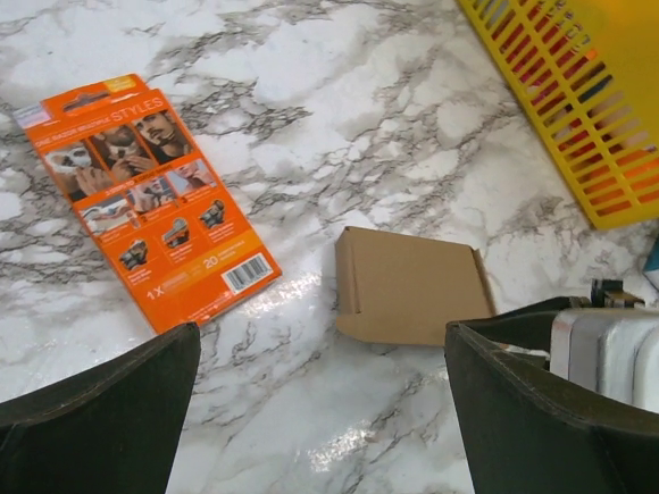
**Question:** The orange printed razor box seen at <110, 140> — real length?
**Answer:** 20.1 cm.

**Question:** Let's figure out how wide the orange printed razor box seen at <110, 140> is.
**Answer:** 9.8 cm.

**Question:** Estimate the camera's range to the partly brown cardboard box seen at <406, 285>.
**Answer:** 36.8 cm.

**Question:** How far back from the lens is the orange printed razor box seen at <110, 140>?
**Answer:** 31.8 cm.

